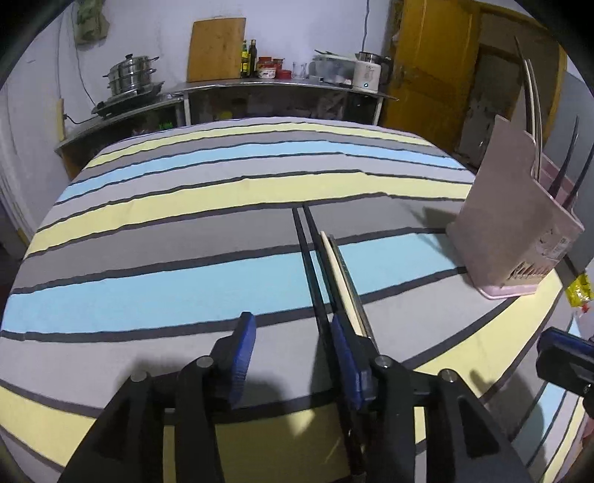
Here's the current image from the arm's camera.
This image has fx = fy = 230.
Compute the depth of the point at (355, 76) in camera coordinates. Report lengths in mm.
887 mm

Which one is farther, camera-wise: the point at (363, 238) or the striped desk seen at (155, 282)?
The point at (363, 238)

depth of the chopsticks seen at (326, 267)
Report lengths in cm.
15.7 cm

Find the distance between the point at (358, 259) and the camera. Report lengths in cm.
16.3 cm

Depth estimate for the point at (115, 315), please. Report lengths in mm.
115 mm

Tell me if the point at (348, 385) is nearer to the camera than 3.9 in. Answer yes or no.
Yes

